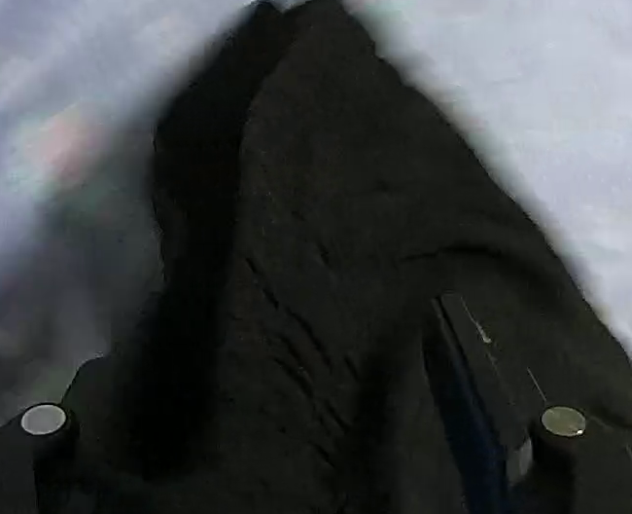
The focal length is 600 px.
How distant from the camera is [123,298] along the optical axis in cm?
14.3

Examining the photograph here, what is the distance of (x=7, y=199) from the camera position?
125 mm

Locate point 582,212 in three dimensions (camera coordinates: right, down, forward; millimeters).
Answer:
(167, -23, 348)

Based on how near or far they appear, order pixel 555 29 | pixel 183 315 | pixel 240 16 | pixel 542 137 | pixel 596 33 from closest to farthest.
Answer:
pixel 183 315, pixel 240 16, pixel 542 137, pixel 555 29, pixel 596 33

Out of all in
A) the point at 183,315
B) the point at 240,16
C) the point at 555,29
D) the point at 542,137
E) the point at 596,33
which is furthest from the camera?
the point at 596,33

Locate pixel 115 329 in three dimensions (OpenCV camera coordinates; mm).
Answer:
(-48, 19, 140)

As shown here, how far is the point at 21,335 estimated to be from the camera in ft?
0.405

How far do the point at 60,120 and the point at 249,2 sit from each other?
0.084 m

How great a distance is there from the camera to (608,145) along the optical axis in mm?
416

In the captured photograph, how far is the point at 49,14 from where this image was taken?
0.454 ft

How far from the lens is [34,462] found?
71mm

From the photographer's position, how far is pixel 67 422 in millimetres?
80

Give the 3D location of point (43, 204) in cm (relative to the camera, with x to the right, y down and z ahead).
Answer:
(-6.5, -1.1, 13.2)

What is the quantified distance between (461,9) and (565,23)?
17.9 centimetres

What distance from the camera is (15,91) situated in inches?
5.11

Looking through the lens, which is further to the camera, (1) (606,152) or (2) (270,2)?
(1) (606,152)

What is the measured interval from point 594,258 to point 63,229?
1.042 feet

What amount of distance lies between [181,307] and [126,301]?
14 millimetres

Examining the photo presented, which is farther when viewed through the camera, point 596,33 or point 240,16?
point 596,33

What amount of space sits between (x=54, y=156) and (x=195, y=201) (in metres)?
0.039

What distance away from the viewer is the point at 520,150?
0.298 meters

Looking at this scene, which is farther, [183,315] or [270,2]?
[270,2]

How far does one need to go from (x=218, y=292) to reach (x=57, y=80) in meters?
0.068
